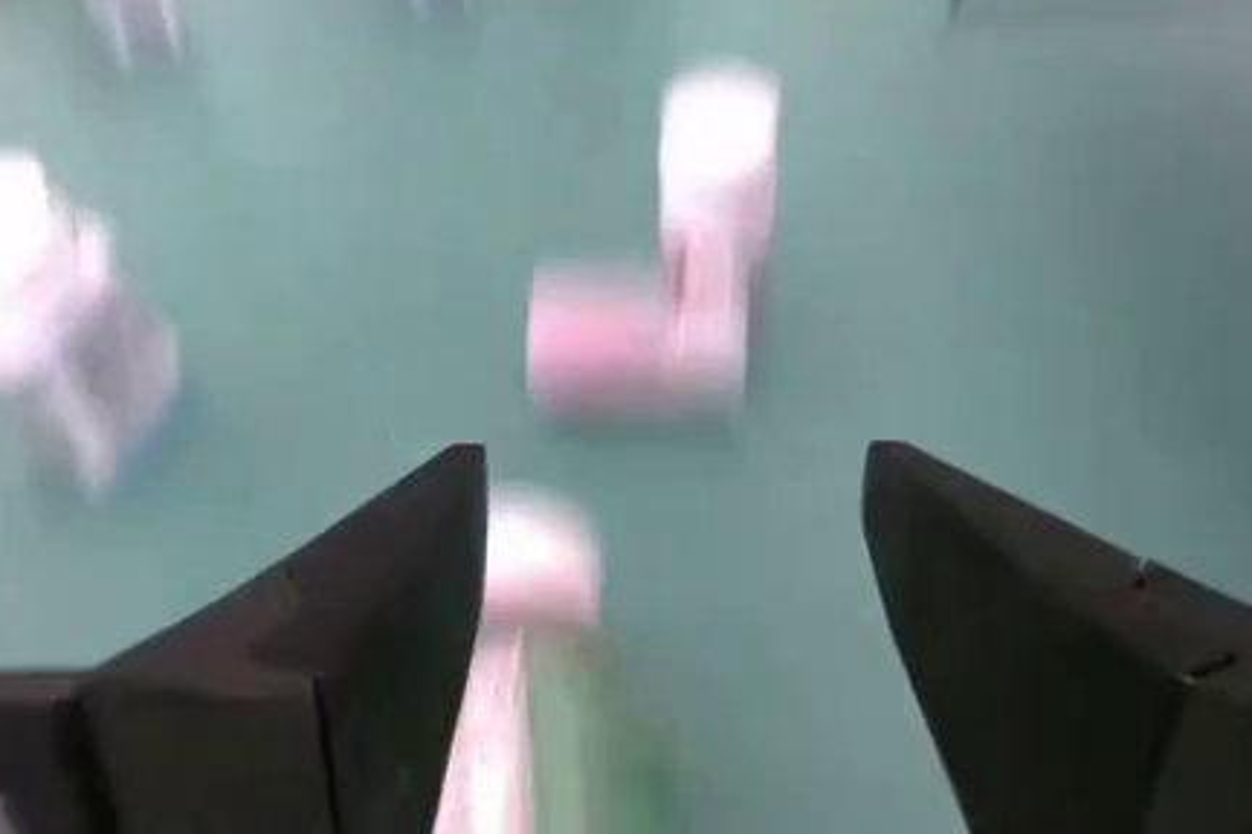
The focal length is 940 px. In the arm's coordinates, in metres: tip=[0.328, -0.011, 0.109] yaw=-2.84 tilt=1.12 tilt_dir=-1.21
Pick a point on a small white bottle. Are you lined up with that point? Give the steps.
Small white bottle: pixel (42, 337)
Going straight down, the gripper lands at: (704, 818)
Error right in the picture: about -0.161 m
Error up in the picture: about 0.099 m
Picture right, in the arm's axes = (cos(yaw), sin(yaw)) = (cos(-2.84), sin(-2.84)) = (-0.955, -0.297)
Picture up, in the arm's axes = (-sin(yaw), cos(yaw)) = (0.297, -0.955)
Move = error right * picture right + error up * picture up = -0.161 * (-0.955, -0.297) + 0.099 * (0.297, -0.955) = (0.183, -0.047) m
Goal = tip + move = (0.328, -0.011) + (0.183, -0.047) = (0.511, -0.058) m
Distance to move = sqrt(0.183^2 + (-0.047)^2) = 0.189 m
Lined up (within 0.02 m)? 0.189 >= 0.02, so no
